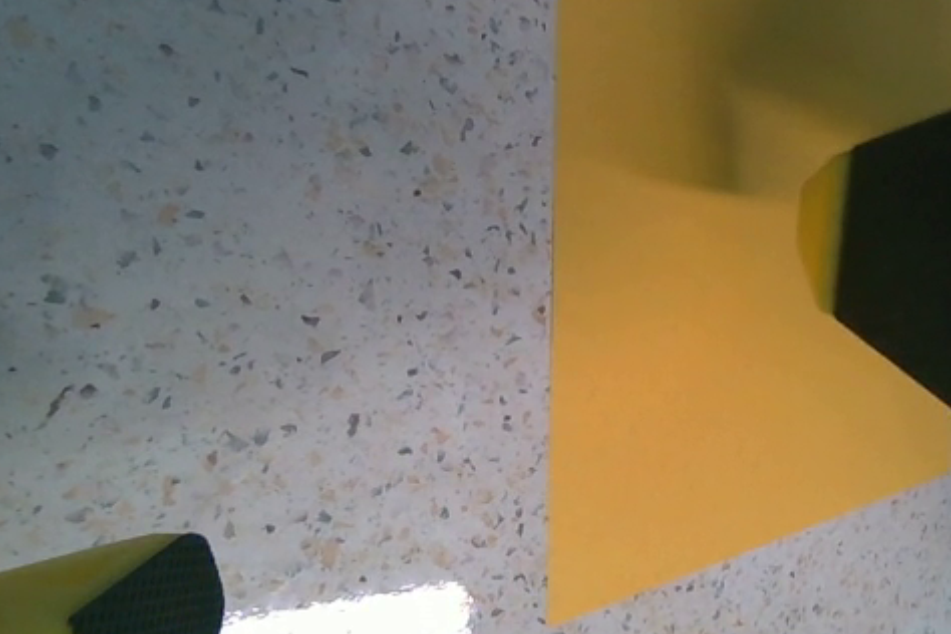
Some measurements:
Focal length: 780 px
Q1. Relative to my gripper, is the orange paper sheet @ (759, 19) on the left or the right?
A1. right

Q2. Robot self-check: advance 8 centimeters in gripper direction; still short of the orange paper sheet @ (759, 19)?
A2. yes

